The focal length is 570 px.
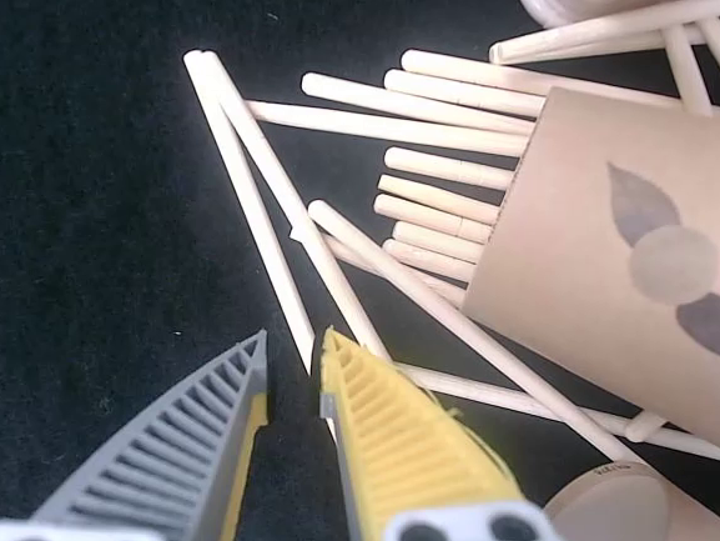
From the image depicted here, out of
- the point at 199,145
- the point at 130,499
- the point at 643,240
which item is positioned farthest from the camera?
the point at 199,145

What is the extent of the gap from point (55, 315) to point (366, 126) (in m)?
0.103

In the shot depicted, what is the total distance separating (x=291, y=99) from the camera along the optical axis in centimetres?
15.4

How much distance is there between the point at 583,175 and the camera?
0.104 meters

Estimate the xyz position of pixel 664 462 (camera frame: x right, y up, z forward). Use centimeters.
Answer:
(8.6, -5.4, 16.6)

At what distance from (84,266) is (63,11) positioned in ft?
0.227

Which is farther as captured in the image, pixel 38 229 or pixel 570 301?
pixel 38 229

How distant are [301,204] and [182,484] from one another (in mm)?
87

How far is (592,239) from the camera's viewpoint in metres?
0.103

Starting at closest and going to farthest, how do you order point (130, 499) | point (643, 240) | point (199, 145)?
1. point (130, 499)
2. point (643, 240)
3. point (199, 145)

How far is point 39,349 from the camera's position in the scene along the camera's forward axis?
0.523ft

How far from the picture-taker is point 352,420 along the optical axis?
0.110 meters

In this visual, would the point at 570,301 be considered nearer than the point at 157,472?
No

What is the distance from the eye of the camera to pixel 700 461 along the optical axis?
0.166 metres

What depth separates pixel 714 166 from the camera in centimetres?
9.9

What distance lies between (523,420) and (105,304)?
0.405 feet

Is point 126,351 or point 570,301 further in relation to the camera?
point 126,351

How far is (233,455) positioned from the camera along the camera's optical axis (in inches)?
3.78

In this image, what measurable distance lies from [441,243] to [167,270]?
7.7 centimetres

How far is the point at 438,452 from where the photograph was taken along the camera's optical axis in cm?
9.9

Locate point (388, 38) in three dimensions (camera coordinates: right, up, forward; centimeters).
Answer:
(0.8, 6.2, 15.3)

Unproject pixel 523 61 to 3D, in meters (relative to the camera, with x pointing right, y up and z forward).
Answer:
(0.043, 0.055, 0.153)

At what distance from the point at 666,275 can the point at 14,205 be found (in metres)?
0.160
